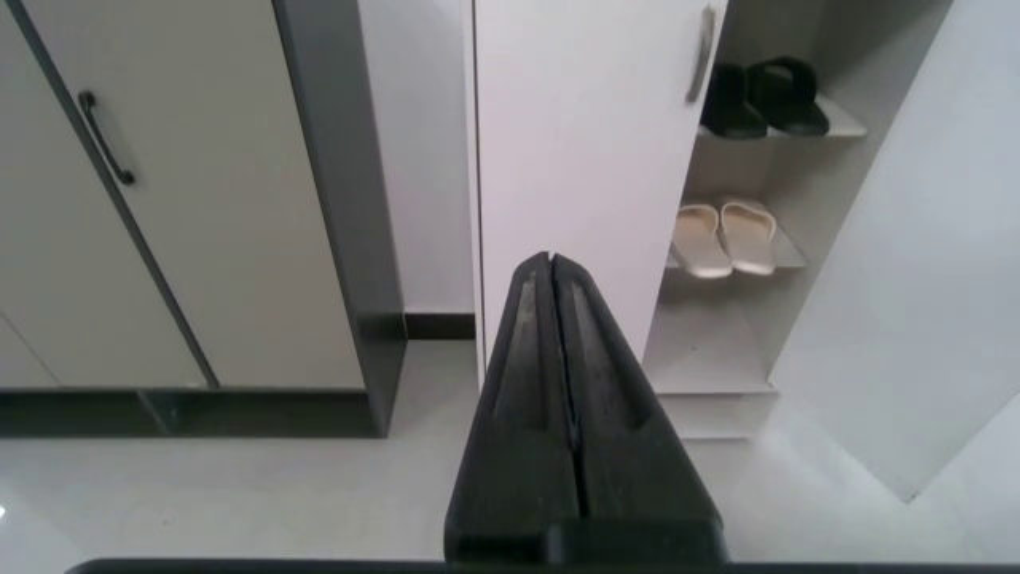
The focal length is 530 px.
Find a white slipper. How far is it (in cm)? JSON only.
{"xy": [749, 222], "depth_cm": 83.3}
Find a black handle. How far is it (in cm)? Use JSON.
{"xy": [86, 98], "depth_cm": 56.0}
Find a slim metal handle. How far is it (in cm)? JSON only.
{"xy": [706, 40], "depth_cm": 51.7}
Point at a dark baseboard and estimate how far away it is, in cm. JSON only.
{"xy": [431, 326], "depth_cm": 113.0}
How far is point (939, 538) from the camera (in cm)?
86.3
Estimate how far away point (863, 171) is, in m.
0.648
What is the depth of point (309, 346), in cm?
79.8
